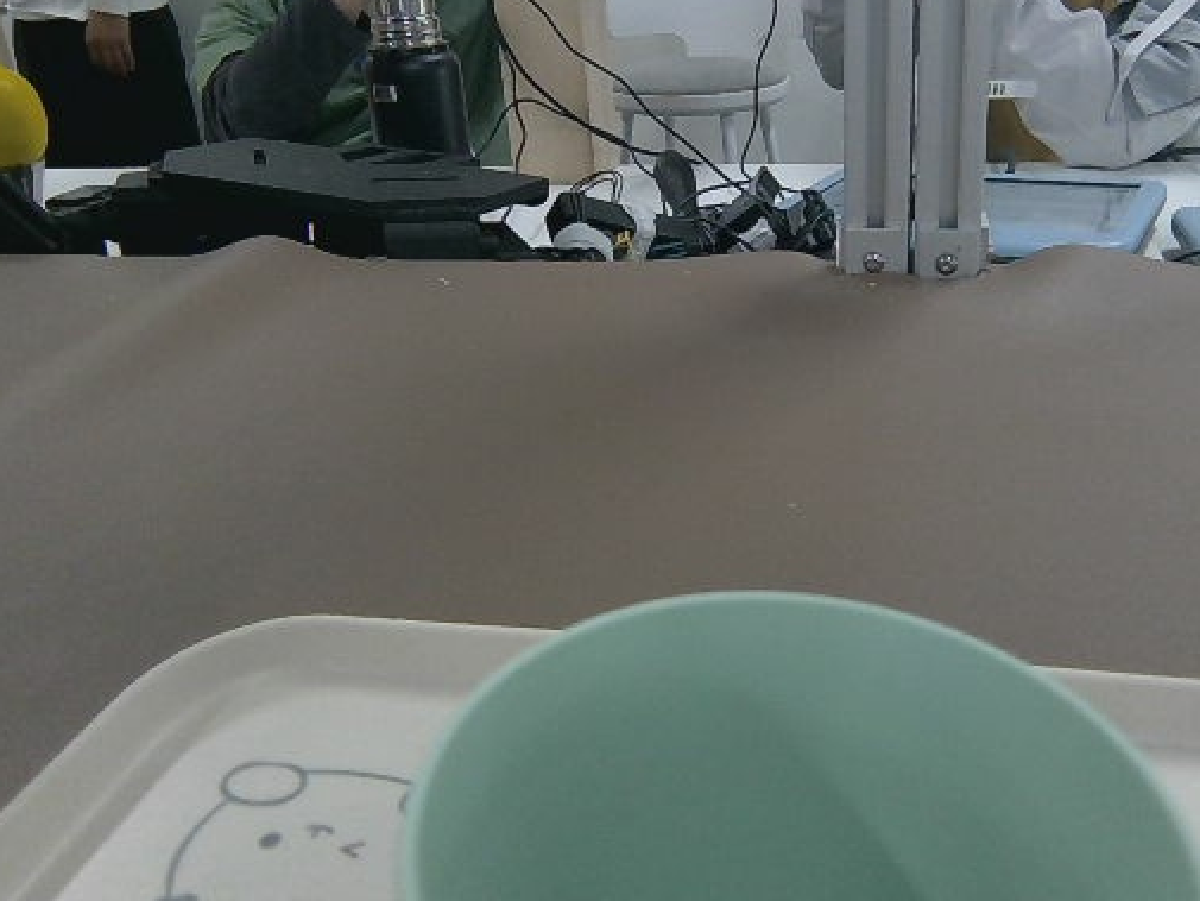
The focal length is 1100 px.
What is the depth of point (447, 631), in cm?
26.3
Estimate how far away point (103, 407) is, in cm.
42.9
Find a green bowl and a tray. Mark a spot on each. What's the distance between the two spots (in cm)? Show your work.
Green bowl: at (723, 745), depth: about 16.9 cm
Tray: at (253, 764), depth: about 24.0 cm
Offset in the image plane: about 10.6 cm
Depth offset = 24.0 - 16.9 = 7.1 cm
Total distance = sqrt(offset in the image plane^2 + depth offset^2) = sqrt(10.6^2 + 7.1^2) = 12.8 cm
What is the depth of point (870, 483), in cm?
34.5
